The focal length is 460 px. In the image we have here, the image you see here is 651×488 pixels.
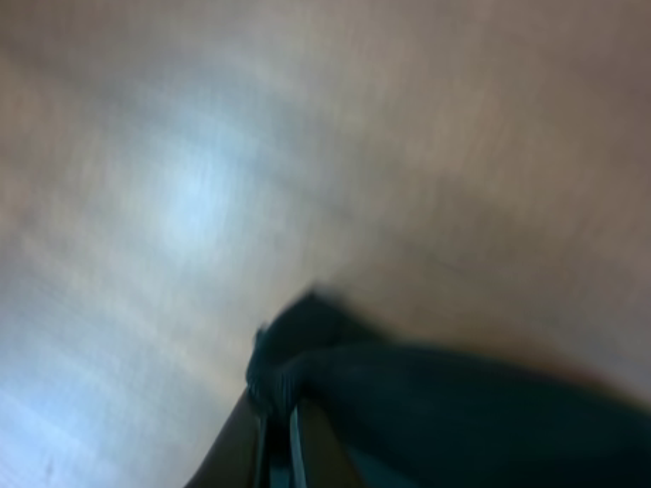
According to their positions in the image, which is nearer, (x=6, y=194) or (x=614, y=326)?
(x=614, y=326)

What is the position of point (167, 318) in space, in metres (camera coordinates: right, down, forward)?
(-0.101, 0.048, 0.287)

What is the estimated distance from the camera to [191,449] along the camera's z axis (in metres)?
0.279

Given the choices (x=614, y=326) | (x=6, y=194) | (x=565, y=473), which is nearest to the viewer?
(x=565, y=473)

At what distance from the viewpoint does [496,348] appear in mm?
279

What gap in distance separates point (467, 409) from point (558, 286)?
90mm

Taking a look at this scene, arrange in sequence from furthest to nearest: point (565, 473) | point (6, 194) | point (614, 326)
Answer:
point (6, 194) → point (614, 326) → point (565, 473)

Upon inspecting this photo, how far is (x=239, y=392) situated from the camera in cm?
28.2

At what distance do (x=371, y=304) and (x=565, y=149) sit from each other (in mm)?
149

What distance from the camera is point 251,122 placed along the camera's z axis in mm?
298

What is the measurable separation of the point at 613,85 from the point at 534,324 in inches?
5.97

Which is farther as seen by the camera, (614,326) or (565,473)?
(614,326)

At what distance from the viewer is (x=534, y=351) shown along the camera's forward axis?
0.912ft

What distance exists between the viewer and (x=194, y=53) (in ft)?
0.995

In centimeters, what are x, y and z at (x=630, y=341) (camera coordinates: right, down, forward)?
(17.3, 5.6, 27.7)

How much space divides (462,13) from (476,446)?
0.854ft

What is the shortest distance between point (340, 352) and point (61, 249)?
196 millimetres

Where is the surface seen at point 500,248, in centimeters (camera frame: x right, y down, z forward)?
(10.3, 0.3, 28.4)

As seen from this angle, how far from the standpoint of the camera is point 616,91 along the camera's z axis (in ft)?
0.951

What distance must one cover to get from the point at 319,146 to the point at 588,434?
22.3cm

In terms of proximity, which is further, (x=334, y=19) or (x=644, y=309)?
(x=334, y=19)

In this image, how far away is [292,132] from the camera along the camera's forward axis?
296 millimetres

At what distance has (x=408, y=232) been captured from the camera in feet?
0.941
